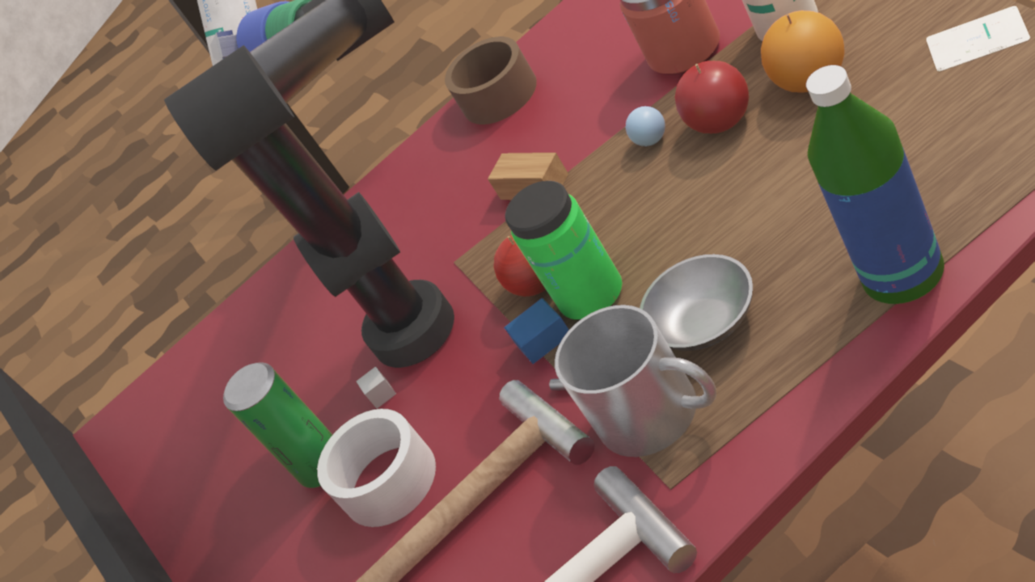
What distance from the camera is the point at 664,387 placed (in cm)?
115.3

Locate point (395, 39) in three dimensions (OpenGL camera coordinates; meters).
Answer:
(-0.263, 0.544, -3.079)

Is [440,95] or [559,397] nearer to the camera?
[559,397]

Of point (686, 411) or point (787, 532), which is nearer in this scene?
point (686, 411)

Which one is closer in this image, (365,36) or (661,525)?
(661,525)

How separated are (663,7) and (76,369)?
174.0cm

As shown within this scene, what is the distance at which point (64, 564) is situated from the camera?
242.2 cm

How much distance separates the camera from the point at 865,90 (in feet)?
4.47

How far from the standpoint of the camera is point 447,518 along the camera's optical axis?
121.5cm

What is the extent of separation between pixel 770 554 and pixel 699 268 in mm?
672

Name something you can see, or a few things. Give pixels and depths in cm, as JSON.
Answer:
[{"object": "jar", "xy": [563, 249], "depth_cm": 125.7}, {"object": "ball", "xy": [645, 126], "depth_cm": 142.2}]

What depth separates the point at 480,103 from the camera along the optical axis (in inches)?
62.26

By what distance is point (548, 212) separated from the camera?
1244mm

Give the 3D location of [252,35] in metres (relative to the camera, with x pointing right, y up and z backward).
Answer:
(-0.301, 0.290, -1.619)

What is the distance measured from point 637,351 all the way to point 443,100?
169.0 cm

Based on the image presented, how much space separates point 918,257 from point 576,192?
41.2cm

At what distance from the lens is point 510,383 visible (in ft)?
4.20

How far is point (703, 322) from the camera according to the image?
1253mm
